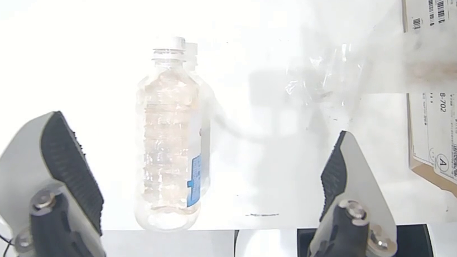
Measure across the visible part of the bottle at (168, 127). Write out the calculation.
Real span: about 17.3 cm
Opposite edges: (167, 230), (170, 38)
Apparent span = sqrt((170 - 167)^2 + (230 - 38)^2) = 192 px
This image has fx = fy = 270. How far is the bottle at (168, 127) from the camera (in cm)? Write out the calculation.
Depth = focal length * real span / apparent span = 270 * 17.3 / 192 = 24.3 cm
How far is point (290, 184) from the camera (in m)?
0.291
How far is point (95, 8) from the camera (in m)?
0.278
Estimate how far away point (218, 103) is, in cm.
28.3
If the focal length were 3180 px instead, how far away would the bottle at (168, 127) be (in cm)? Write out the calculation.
Depth = focal length * real span / apparent span = 3180 * 17.3 / 192 = 286.5 cm
